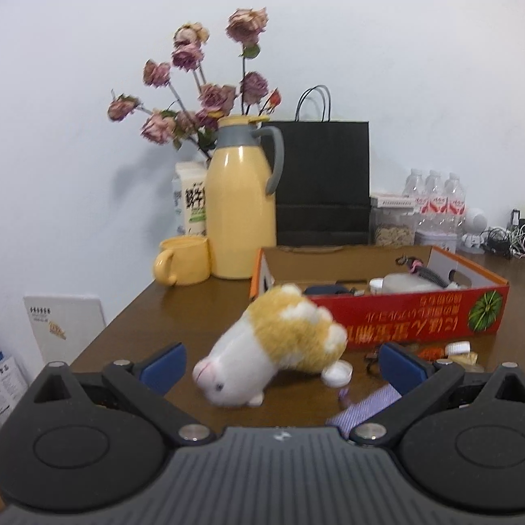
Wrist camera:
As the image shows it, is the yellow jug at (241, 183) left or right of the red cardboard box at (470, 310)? left
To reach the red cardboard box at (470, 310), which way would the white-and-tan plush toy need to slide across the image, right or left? right
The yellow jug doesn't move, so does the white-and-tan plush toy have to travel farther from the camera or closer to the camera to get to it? farther
